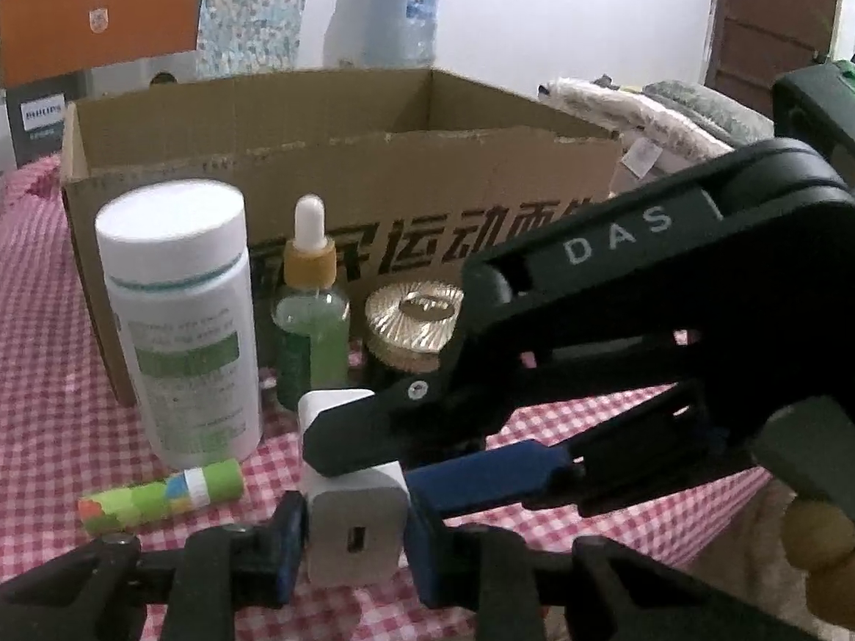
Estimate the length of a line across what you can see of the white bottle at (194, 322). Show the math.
True size ≈ 4.8 cm
Endpoints: (119, 332), (252, 315)
Size in pixels = √((252 - 119)² + (332 - 315)²) = 134 px
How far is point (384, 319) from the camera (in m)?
0.239
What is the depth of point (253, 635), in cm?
16.7
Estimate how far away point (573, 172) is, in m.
0.288
